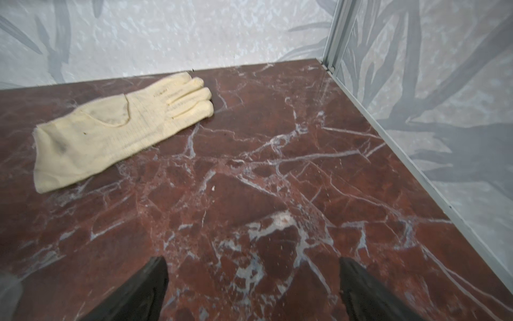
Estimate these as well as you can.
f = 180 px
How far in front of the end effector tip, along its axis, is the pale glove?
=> 0.203 m
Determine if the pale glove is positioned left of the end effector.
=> Yes
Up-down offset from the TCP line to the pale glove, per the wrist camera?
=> Up: 0.012 m
